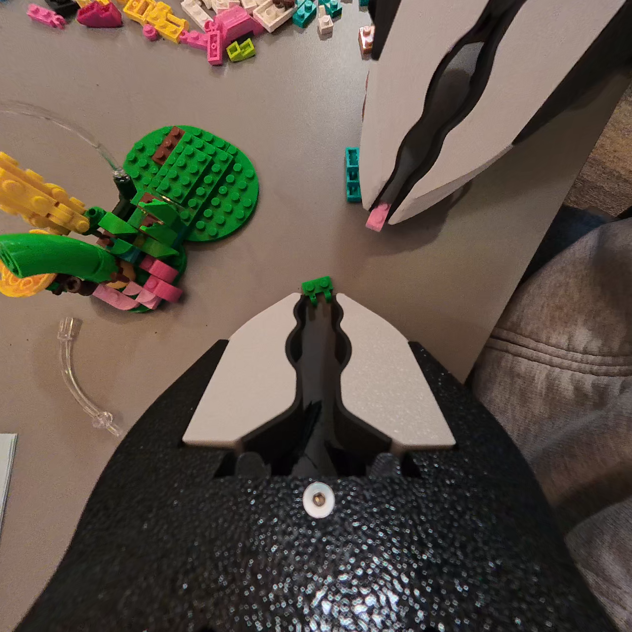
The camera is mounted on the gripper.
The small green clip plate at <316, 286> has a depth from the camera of 5.7 inches.
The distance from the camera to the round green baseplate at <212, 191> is 5.8 inches.
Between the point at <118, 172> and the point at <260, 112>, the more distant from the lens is the point at <260, 112>.
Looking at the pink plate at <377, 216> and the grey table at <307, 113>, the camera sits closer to the pink plate.
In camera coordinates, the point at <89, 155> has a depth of 6.2 inches.
